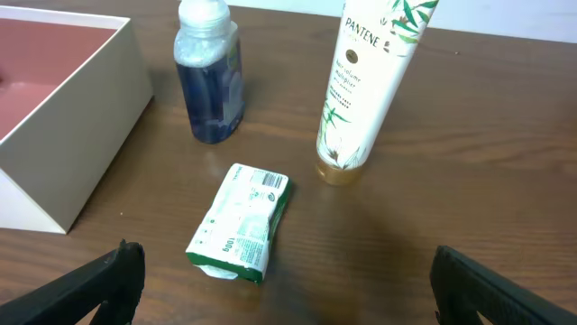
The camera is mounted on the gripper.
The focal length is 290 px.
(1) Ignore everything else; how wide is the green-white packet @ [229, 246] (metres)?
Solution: 0.052 metres
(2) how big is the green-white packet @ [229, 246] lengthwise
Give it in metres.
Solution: 0.087 metres
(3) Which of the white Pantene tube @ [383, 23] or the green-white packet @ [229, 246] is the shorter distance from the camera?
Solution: The white Pantene tube
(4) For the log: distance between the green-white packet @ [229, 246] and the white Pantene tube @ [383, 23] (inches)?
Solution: 6.6 inches
